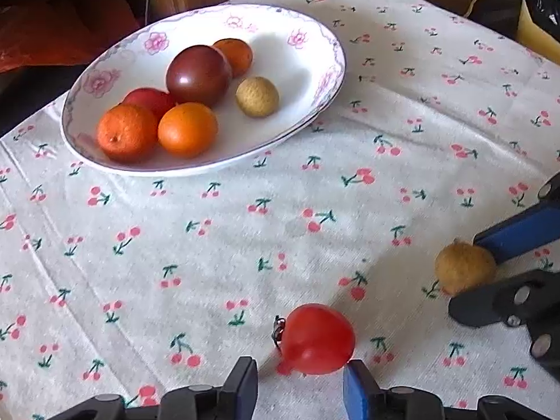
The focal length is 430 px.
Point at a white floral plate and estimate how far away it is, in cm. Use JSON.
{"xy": [297, 53], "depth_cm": 26.9}
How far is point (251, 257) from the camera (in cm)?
20.7
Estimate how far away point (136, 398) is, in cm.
17.0
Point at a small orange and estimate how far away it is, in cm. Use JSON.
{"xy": [189, 125], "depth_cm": 21.4}
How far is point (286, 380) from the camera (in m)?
0.173
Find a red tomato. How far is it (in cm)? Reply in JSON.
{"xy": [317, 341], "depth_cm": 15.3}
